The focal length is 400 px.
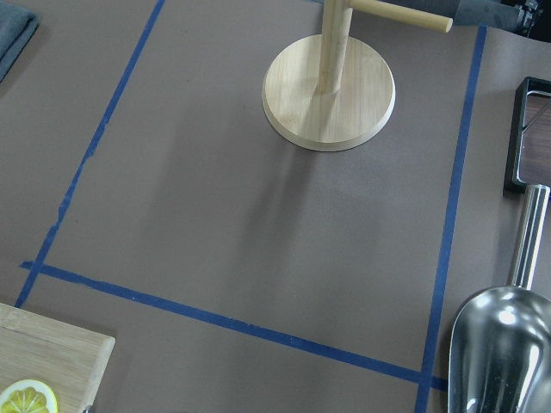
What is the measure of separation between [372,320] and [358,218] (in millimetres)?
102

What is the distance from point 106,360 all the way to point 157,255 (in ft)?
0.356

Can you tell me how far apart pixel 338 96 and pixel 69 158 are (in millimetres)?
314

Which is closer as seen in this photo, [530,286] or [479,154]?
[530,286]

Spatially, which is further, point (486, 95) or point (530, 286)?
point (486, 95)

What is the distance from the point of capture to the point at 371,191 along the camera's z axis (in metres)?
0.422

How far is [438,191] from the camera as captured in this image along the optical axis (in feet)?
1.369

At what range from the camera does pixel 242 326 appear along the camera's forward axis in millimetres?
385

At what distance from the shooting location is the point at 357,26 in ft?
1.611

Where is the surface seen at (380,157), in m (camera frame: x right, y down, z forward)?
(0.113, -0.052, 0.433)

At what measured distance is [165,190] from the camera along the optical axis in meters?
0.435

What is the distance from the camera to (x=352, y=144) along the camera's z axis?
0.436 meters

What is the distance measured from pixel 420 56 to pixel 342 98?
11.6cm

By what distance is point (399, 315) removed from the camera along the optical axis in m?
0.380

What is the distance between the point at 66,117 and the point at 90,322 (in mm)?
243

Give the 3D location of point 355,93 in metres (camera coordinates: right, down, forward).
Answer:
(0.089, -0.126, 0.447)

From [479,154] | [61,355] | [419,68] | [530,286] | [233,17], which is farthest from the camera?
[233,17]

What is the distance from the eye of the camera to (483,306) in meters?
0.349

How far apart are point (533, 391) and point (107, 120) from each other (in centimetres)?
50.6

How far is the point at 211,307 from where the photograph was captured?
0.392 meters

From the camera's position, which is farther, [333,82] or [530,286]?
[333,82]

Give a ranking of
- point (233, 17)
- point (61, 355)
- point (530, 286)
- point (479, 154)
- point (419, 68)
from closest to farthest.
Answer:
point (530, 286) → point (61, 355) → point (479, 154) → point (419, 68) → point (233, 17)

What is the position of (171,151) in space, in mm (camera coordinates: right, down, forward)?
(-118, -61, 450)
